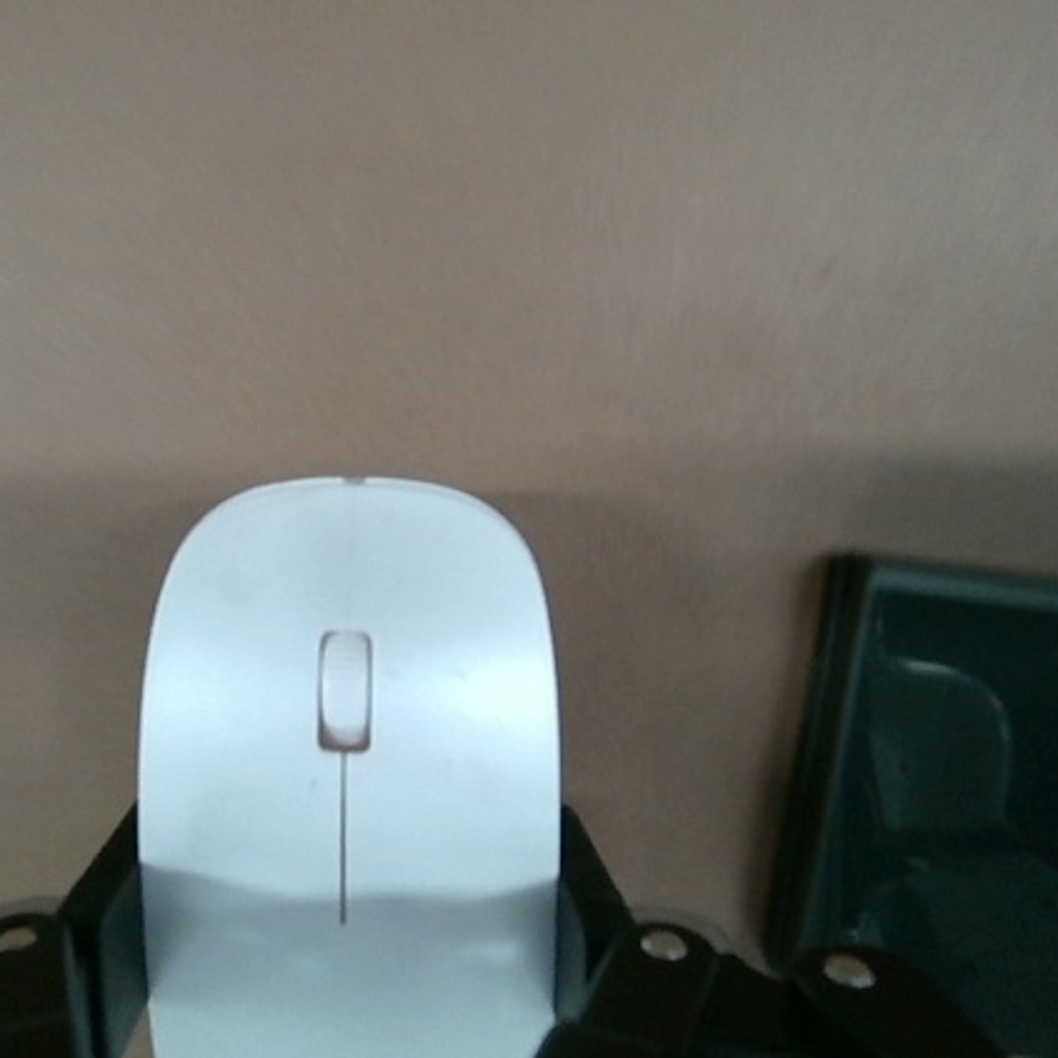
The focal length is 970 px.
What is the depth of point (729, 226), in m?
0.163
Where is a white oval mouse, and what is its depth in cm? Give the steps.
Position in the image: (351, 746)
Edges: (141, 796), (559, 796)
Span in pixels = 559 - 141 = 418 px
Actual span ≈ 6.0 cm
Distance = focal length · actual span / span in pixels = 970 · 6.0 / 418 = 13.9 cm
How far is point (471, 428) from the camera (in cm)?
16.8
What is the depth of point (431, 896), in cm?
13.7
